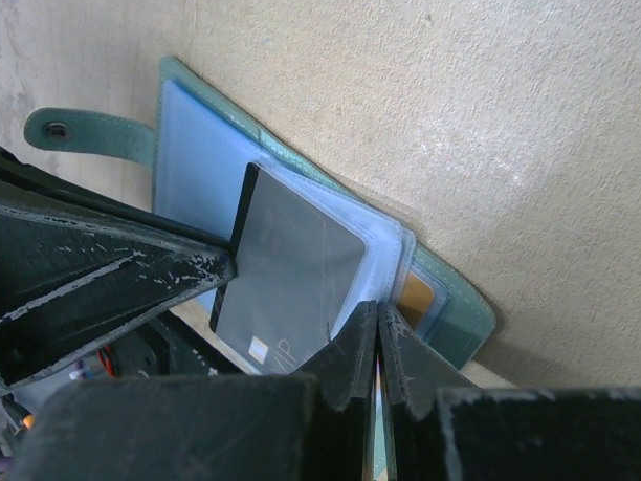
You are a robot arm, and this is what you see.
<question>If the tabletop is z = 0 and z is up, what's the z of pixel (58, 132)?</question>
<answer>2.9 centimetres</answer>
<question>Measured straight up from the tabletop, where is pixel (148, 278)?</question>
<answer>4.2 centimetres</answer>
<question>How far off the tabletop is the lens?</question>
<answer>10.9 centimetres</answer>
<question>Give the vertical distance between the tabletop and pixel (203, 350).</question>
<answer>0.0 centimetres</answer>
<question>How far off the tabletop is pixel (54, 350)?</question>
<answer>7.3 centimetres</answer>
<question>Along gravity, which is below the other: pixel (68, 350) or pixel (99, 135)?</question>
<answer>Pixel (99, 135)</answer>
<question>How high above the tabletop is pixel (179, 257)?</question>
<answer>3.2 centimetres</answer>
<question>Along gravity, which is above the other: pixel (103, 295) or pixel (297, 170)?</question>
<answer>Pixel (103, 295)</answer>
